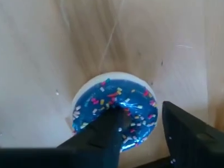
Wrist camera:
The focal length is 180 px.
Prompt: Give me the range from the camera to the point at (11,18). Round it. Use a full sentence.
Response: The picture puts the point at (11,18) at a depth of 9 cm.

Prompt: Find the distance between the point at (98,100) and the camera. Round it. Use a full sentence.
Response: The distance between the lens and the point at (98,100) is 10 cm.

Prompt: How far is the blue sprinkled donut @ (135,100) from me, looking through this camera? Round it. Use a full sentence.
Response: The blue sprinkled donut @ (135,100) is at a depth of 10 cm.

